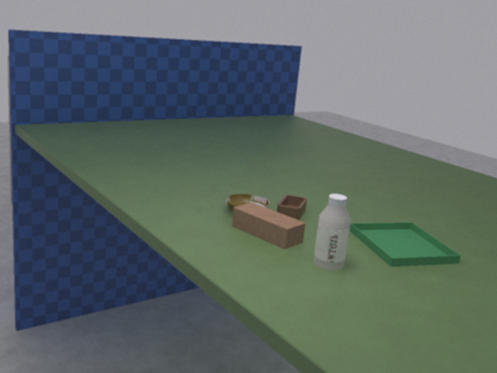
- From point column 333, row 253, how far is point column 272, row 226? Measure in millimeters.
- 139 mm
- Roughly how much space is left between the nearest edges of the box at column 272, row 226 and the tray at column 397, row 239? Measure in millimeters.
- 123 mm
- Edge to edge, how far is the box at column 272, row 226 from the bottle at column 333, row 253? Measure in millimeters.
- 59 mm
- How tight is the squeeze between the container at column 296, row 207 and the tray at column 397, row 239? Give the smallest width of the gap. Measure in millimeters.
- 108 mm
